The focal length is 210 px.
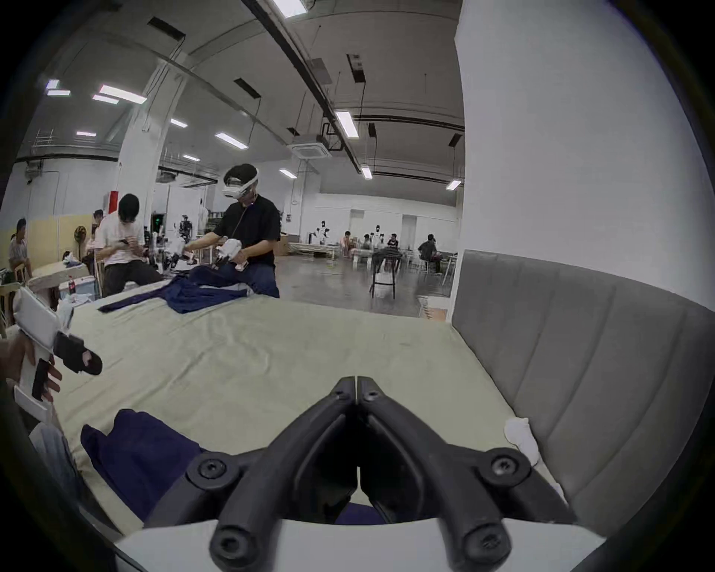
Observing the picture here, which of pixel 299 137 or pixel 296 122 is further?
pixel 296 122

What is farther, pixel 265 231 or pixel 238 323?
pixel 265 231

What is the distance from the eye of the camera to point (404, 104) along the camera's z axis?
4.715 metres

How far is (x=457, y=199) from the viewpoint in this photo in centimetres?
825.8

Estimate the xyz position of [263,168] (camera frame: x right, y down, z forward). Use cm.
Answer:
(-481.5, -601.4, 902.9)

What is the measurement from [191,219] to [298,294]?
4.036 metres

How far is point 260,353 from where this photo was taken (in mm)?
573

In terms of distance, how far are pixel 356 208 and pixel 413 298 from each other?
645.9cm

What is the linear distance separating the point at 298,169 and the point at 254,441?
1072.9 cm

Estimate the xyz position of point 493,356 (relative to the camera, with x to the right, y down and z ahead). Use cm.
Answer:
(43.0, 22.3, 56.0)

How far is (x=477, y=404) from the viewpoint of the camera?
1.415 feet

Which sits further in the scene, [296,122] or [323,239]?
[323,239]

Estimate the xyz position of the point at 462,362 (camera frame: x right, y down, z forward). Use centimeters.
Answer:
(36.0, 26.3, 64.3)

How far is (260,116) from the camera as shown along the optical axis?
554.5cm

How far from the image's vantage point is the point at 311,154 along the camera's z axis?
212.01 inches

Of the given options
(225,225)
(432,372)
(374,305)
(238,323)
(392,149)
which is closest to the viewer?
(432,372)

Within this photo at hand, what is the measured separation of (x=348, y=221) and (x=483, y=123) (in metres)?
8.294

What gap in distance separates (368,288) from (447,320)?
246.1cm

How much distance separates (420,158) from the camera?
853.8 cm

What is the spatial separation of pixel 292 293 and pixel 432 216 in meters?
7.542

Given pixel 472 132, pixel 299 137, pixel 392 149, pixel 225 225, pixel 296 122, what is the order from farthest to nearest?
pixel 392 149 > pixel 296 122 > pixel 299 137 > pixel 225 225 > pixel 472 132

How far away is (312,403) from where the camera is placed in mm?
417

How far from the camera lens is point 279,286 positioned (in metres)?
3.441
